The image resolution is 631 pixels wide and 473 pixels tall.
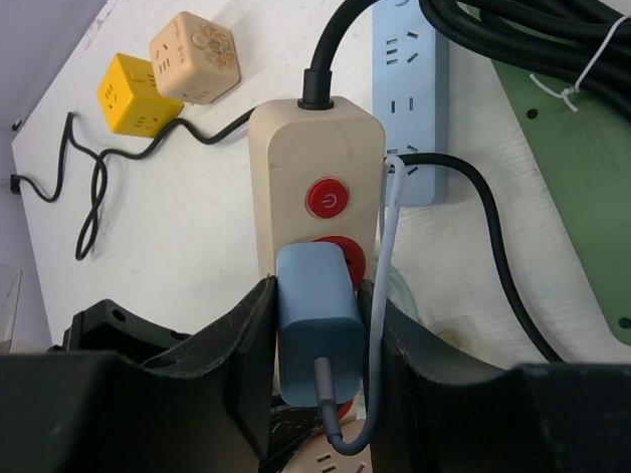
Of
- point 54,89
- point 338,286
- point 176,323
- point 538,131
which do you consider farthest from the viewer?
point 54,89

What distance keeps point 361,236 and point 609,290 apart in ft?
0.44

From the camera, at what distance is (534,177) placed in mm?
232

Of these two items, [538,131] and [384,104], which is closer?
[538,131]

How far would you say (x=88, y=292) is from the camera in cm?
62.9

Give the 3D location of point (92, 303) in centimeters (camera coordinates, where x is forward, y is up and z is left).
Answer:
(62.1, -10.6, 35.0)

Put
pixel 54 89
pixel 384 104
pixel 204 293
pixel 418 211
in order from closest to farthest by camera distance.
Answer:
1. pixel 384 104
2. pixel 418 211
3. pixel 204 293
4. pixel 54 89

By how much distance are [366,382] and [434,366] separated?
0.193 ft

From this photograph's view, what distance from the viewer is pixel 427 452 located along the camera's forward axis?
2.46 inches

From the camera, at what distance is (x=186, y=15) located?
339 millimetres

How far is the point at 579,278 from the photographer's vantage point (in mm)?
222

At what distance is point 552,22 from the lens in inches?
7.08

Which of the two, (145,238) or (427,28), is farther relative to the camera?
(145,238)

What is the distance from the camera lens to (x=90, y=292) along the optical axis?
2.046 feet

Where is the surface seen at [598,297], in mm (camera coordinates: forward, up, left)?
(192, -31, -141)

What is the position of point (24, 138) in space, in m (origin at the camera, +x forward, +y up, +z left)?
(0.745, 0.185, 0.546)

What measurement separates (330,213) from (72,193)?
625mm

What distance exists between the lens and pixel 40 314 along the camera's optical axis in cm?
75.8

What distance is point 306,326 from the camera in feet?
0.39

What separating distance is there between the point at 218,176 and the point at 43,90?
536 mm

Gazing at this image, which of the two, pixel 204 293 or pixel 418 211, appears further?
pixel 204 293

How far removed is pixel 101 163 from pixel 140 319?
15.39 inches

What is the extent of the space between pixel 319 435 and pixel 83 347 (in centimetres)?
12.7
